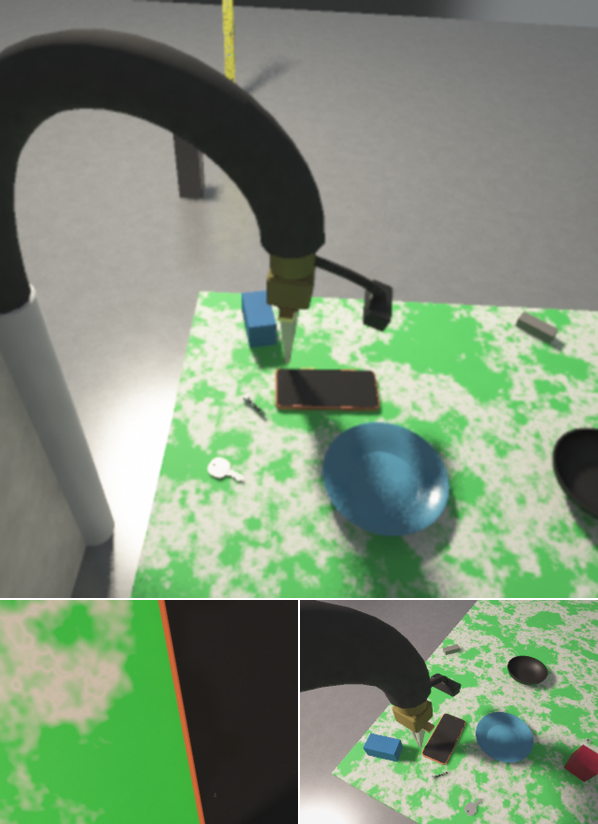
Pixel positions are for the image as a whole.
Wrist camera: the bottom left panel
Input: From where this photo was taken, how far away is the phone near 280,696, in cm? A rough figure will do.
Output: 12 cm
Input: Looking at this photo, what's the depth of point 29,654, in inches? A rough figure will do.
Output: 5 in
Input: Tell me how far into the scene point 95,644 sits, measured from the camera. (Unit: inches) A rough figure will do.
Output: 5 in
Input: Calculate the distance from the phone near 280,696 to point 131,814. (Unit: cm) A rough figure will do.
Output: 7 cm
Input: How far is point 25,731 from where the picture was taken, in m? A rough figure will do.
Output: 0.14 m
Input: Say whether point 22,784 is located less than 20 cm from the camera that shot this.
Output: Yes
